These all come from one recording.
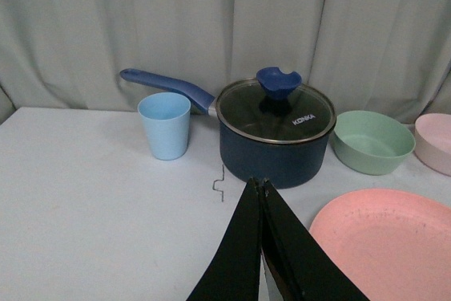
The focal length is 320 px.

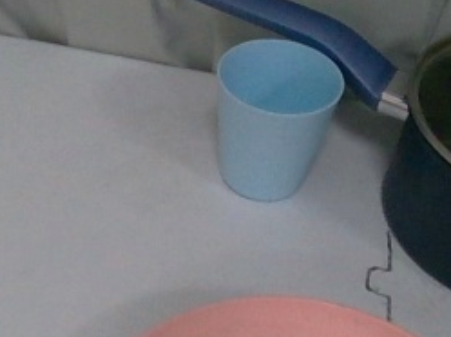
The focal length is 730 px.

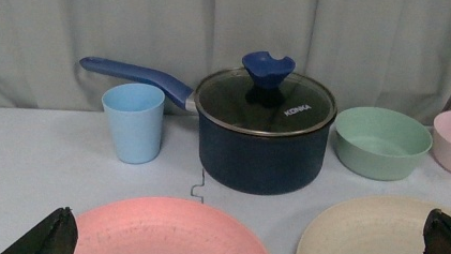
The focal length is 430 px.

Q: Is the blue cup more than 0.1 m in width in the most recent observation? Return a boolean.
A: False
